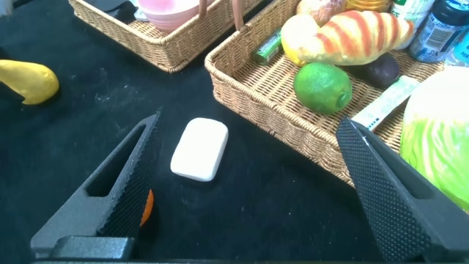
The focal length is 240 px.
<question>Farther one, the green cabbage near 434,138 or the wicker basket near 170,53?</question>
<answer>wicker basket</answer>
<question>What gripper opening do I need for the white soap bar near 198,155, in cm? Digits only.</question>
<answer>6</answer>
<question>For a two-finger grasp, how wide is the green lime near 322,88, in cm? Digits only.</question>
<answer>8</answer>
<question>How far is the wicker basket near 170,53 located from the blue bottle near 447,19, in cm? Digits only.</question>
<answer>40</answer>
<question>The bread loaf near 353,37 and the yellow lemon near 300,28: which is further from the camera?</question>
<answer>yellow lemon</answer>
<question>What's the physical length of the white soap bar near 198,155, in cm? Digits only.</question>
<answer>9</answer>
